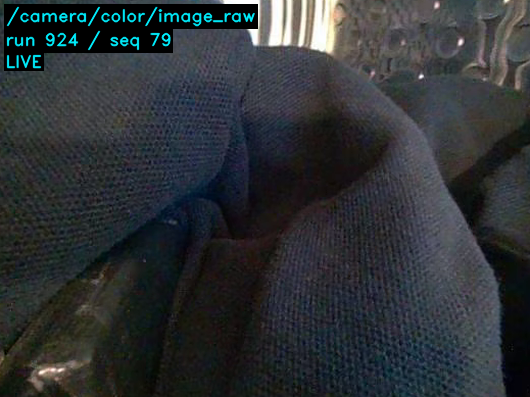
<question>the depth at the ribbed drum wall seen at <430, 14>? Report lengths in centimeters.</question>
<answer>35.6cm.</answer>
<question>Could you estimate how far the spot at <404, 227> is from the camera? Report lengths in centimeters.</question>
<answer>6.5cm.</answer>
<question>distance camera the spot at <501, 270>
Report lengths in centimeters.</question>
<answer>7.6cm.</answer>
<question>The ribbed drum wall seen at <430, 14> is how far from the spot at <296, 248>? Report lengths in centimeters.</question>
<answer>36.2cm.</answer>
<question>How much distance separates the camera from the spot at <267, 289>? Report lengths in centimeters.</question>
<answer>6.4cm.</answer>
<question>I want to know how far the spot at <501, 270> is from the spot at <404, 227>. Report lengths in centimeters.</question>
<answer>2.7cm.</answer>
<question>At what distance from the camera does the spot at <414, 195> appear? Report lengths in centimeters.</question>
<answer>6.8cm.</answer>
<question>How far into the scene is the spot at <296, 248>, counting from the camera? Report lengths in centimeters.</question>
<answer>6.7cm.</answer>
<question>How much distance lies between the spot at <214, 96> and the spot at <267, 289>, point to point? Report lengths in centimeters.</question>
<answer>3.8cm.</answer>
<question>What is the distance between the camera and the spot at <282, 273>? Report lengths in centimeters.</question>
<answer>6.5cm.</answer>
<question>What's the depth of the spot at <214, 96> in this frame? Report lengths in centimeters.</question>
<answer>8.0cm.</answer>
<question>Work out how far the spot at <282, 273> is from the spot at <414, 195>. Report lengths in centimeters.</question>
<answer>2.5cm.</answer>
